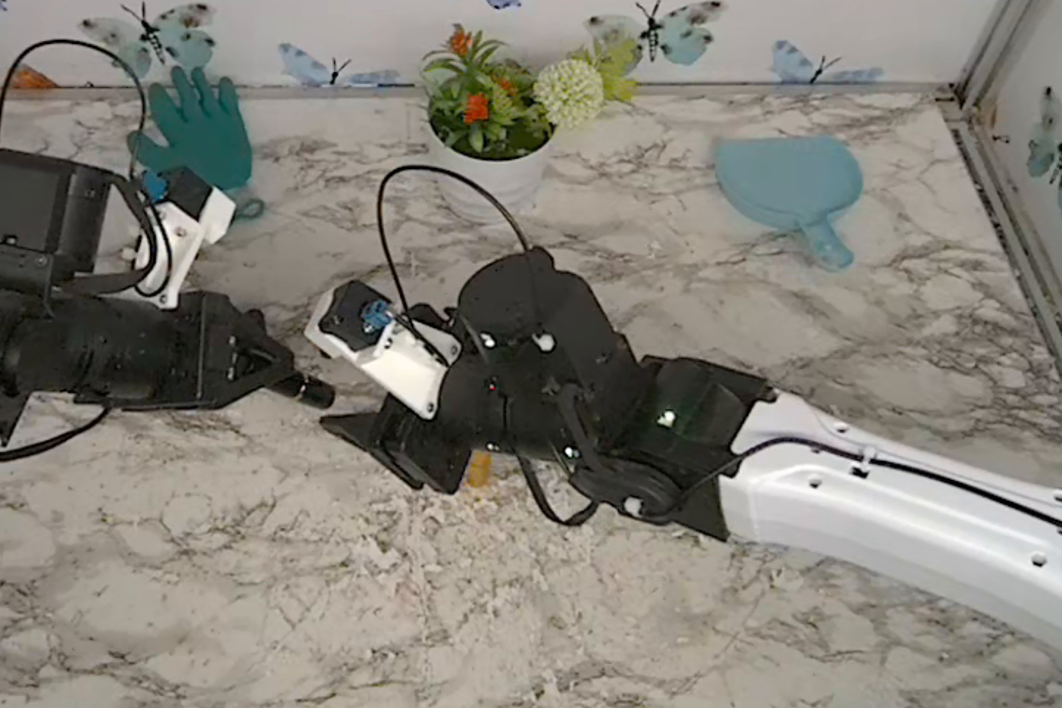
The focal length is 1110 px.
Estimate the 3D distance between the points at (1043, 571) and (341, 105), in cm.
87.8
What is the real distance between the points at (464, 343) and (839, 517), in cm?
25.5
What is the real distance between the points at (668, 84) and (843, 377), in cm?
41.0
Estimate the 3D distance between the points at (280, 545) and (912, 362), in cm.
59.7
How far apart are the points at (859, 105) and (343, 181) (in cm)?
57.8
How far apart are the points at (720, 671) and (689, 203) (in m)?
0.466
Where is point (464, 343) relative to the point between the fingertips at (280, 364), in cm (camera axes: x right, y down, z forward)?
11.9, -1.7, -2.9
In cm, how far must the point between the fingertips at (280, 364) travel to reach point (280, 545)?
25.0
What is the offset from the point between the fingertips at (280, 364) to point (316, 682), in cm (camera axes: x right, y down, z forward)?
1.7, 25.7, 11.0
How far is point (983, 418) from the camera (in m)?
0.984
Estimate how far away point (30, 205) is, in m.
0.568
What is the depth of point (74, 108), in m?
1.233
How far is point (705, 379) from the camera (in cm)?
58.0
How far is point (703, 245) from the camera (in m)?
1.104
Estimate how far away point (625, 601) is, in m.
0.881
